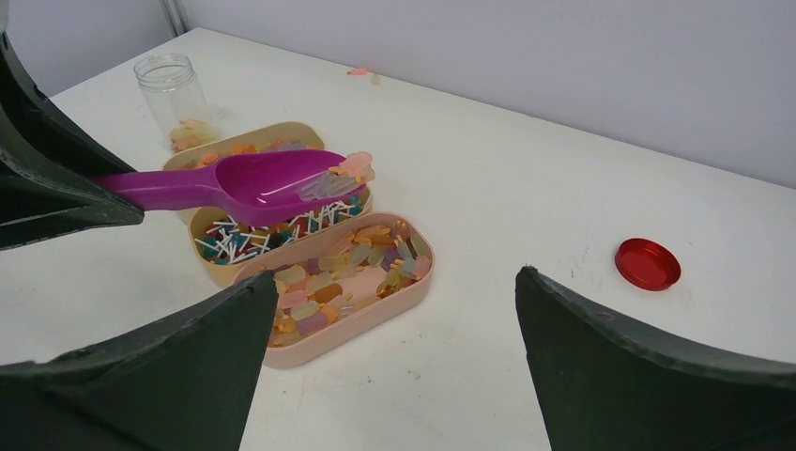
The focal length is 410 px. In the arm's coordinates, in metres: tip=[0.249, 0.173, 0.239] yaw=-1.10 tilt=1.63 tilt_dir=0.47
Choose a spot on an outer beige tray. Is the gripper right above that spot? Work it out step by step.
Outer beige tray: pixel (283, 357)
Going straight down, the gripper lands at: (391, 450)
Offset right in the image ≈ -0.090 m
Offset up in the image ≈ 0.061 m
Image right, in the arm's axes = (cos(yaw), sin(yaw)) = (cos(-1.10), sin(-1.10)) = (0.454, -0.891)
Image up, in the arm's axes = (-sin(yaw), cos(yaw)) = (0.891, 0.454)
Move = offset right · image right + offset up · image up = -0.090 · (0.454, -0.891) + 0.061 · (0.891, 0.454) = (0.013, 0.108) m
Goal = tip + move = (0.249, 0.173) + (0.013, 0.108) = (0.262, 0.281) m
Length of the move = √(0.013² + 0.108²) = 0.109 m
Lined up (within 0.02 m)? 0.109 ≥ 0.02, so no
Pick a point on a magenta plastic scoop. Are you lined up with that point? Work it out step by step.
Magenta plastic scoop: pixel (252, 183)
Going straight down, the gripper lands at: (391, 450)
Offset right in the image ≈ -0.113 m
Offset up in the image ≈ 0.156 m
Image right, in the arm's axes = (cos(yaw), sin(yaw)) = (cos(-1.10), sin(-1.10)) = (0.454, -0.891)
Image up, in the arm's axes = (-sin(yaw), cos(yaw)) = (0.891, 0.454)
Move = offset right · image right + offset up · image up = -0.113 · (0.454, -0.891) + 0.156 · (0.891, 0.454) = (0.088, 0.172) m
Goal = tip + move = (0.249, 0.173) + (0.088, 0.172) = (0.337, 0.345) m
Length of the move = √(0.088² + 0.172²) = 0.193 m
Lined up (within 0.02 m)? 0.193 ≥ 0.02, so no
